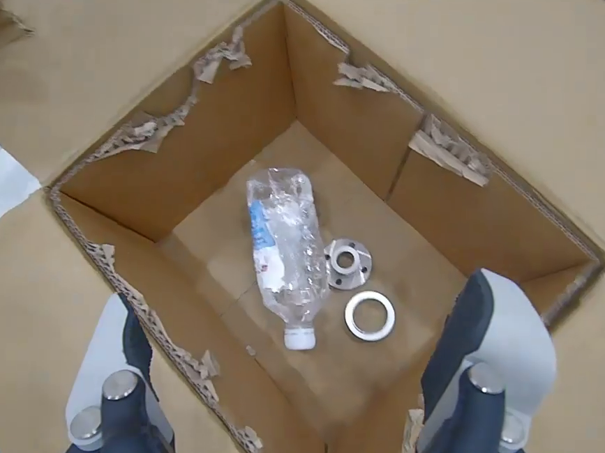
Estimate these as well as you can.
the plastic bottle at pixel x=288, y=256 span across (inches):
3
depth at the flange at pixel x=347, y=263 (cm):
36
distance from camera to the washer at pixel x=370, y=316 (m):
0.36
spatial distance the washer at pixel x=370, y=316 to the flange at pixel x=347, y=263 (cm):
6
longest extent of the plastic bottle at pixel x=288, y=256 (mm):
192
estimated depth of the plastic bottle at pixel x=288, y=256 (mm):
324
